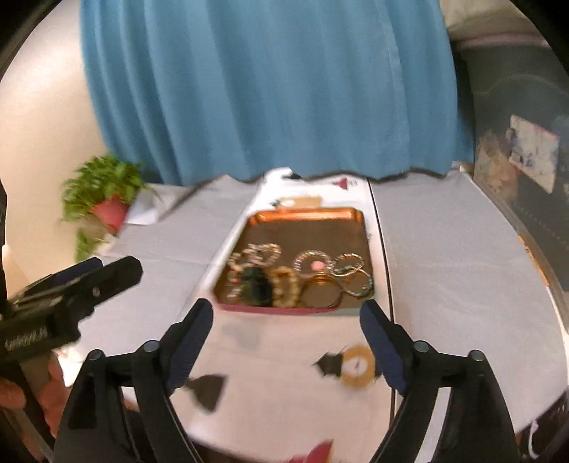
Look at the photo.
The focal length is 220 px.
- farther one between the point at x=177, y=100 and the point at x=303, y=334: point at x=177, y=100
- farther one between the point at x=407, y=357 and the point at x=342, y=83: point at x=342, y=83
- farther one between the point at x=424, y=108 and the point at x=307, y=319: point at x=424, y=108
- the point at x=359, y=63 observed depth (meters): 0.355
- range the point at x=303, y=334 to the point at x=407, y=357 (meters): 0.222
